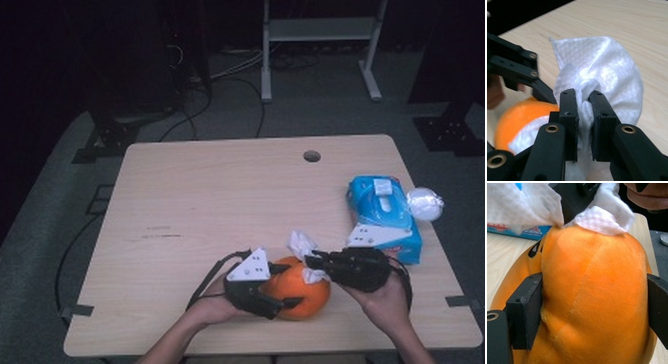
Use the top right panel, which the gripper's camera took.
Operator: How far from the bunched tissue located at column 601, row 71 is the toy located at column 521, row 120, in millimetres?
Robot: 63 millimetres.
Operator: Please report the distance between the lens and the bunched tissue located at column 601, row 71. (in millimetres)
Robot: 109 millimetres.
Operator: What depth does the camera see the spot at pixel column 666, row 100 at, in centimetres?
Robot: 25.3 centimetres.
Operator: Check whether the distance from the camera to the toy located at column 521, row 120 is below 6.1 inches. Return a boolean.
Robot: True
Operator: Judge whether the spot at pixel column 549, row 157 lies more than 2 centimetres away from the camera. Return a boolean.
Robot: True
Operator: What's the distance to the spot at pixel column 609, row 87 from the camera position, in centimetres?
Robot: 10.5 centimetres.
